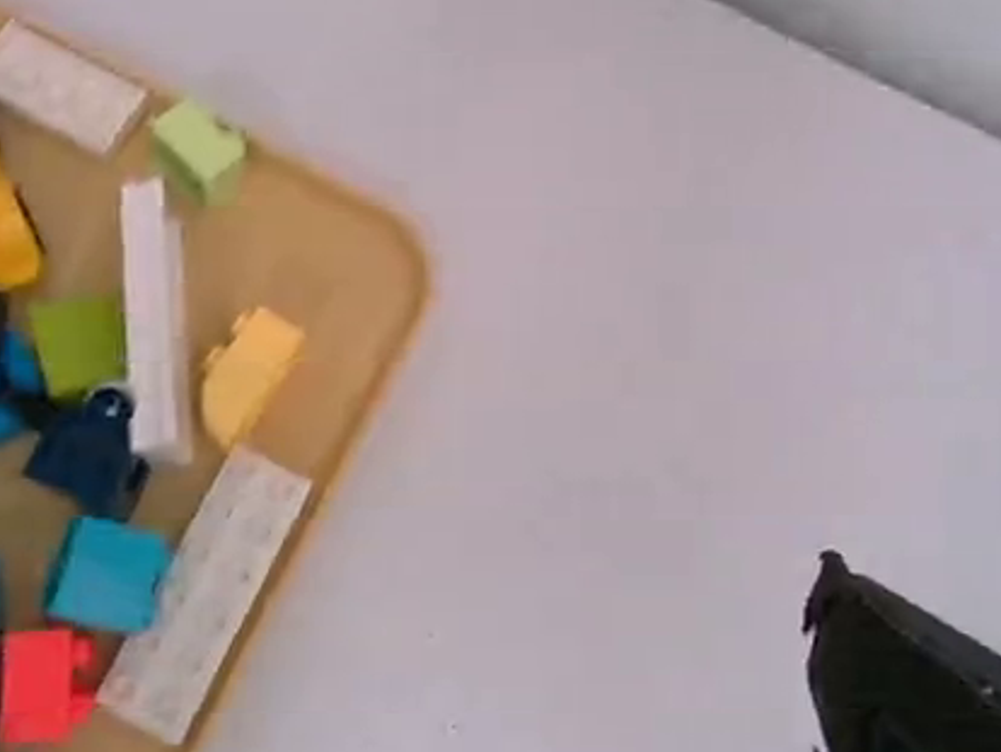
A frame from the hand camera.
the long white brick at 211,596 overall length - 9.6cm
the small yellow block at 247,373 measured width - 2.7cm
the long white brick at 211,596 physical width - 3.0cm
real length of the small yellow block at 247,373 - 4.8cm
